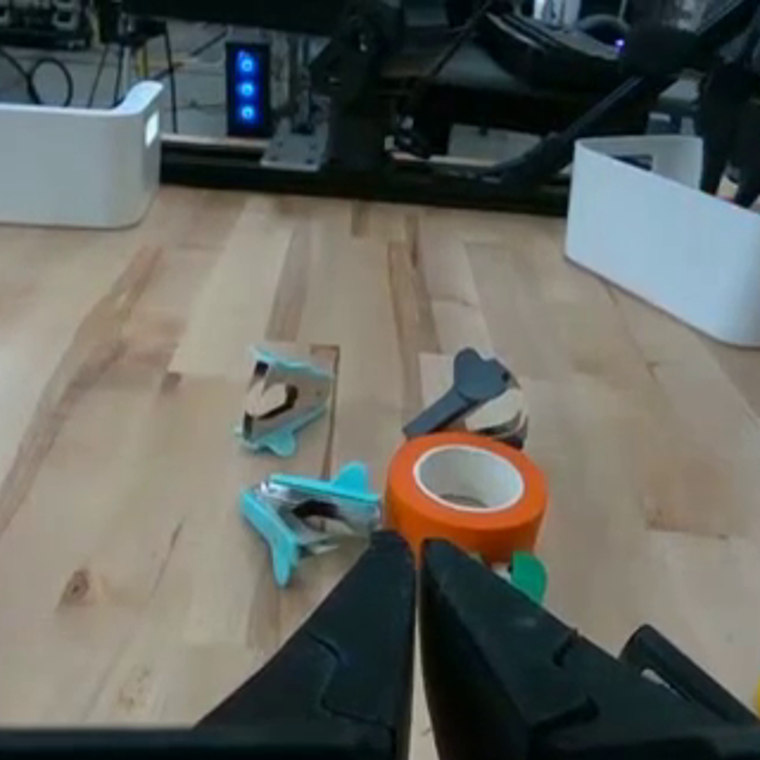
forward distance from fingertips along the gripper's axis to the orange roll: 16.0cm
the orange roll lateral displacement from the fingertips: Right by 2.8cm
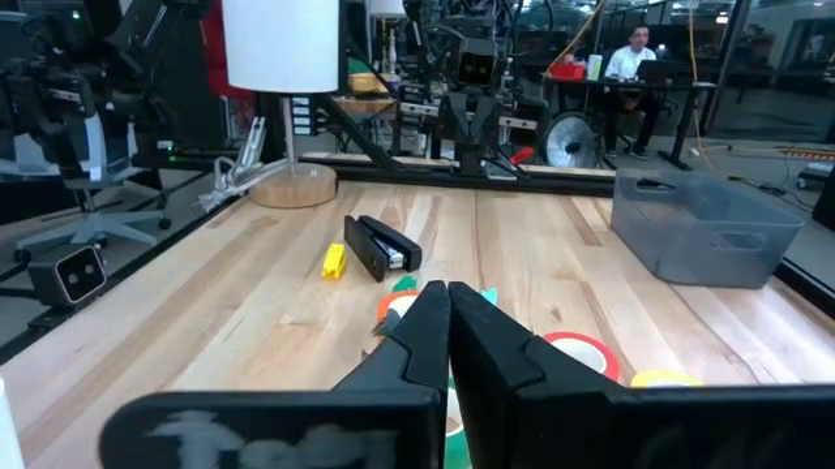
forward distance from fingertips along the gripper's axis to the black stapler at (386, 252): 34.4cm
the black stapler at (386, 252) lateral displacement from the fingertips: Left by 4.3cm
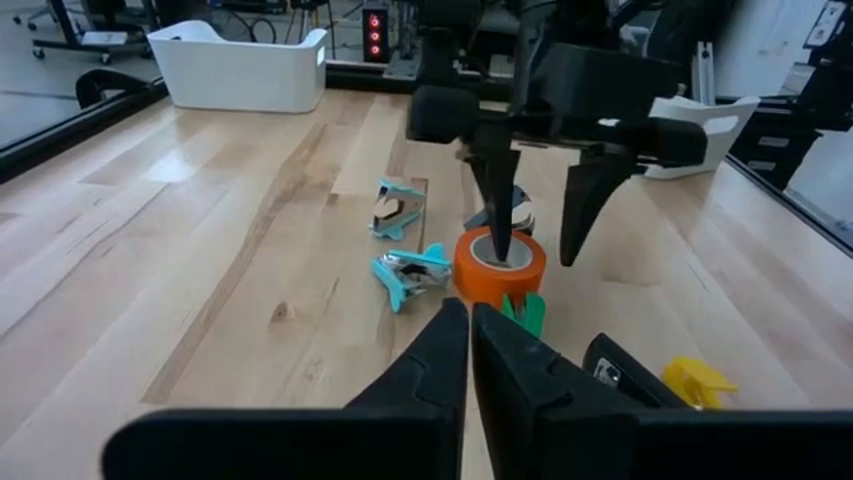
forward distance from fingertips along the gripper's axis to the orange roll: 12.6cm
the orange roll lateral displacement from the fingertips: Right by 2.0cm
